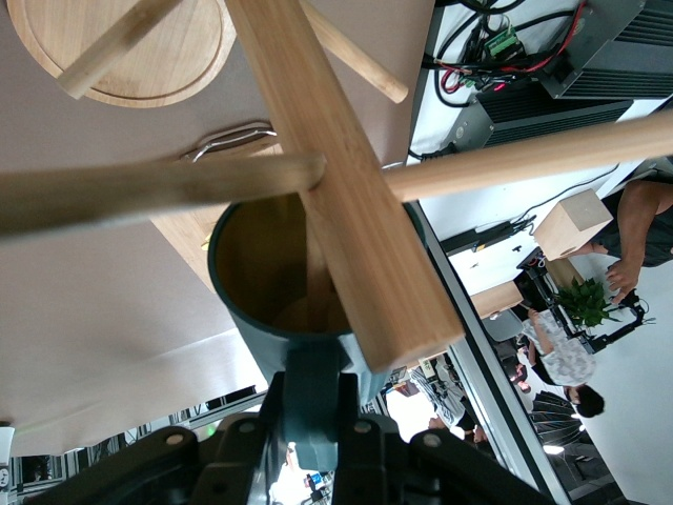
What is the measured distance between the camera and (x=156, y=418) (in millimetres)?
1528

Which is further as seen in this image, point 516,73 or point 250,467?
point 516,73

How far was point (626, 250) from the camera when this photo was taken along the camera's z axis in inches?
59.10

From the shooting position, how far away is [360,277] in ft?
0.318

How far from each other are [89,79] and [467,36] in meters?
0.367

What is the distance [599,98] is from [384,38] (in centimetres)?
32.4

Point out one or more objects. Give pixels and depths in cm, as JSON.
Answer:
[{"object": "peg", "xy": [158, 196], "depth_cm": 7.8}]

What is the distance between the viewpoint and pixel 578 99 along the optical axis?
1.642 feet

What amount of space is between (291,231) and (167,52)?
0.706 ft

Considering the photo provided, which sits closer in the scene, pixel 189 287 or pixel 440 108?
pixel 440 108

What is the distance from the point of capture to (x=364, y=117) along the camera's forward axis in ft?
1.520

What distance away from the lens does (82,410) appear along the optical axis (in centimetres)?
109.0

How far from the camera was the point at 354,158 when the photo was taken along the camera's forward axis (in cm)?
10.6

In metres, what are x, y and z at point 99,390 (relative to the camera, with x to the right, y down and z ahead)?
(-0.589, 0.328, 0.989)

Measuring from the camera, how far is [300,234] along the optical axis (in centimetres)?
18.4

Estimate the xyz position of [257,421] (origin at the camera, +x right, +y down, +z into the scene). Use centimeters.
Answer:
(-2.5, 4.9, 12.1)

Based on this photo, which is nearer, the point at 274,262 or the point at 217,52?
the point at 274,262

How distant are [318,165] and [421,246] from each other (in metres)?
0.033
